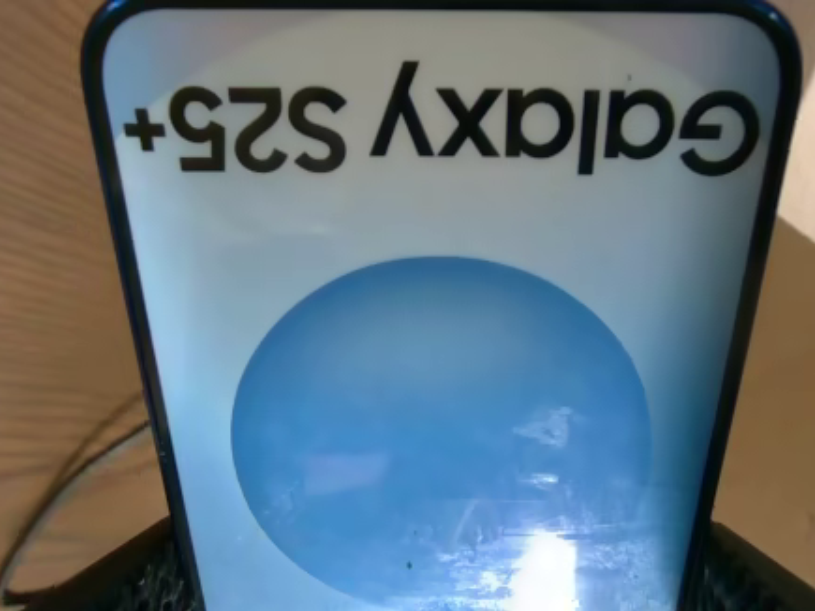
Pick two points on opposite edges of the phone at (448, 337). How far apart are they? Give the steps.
Actual size ≈ 7.5 cm
Edges: (135, 337), (746, 337)
Size in the image = 746 - 135 = 611 px
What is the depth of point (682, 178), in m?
0.07
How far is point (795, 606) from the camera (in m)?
0.07
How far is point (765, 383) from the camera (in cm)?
88.6
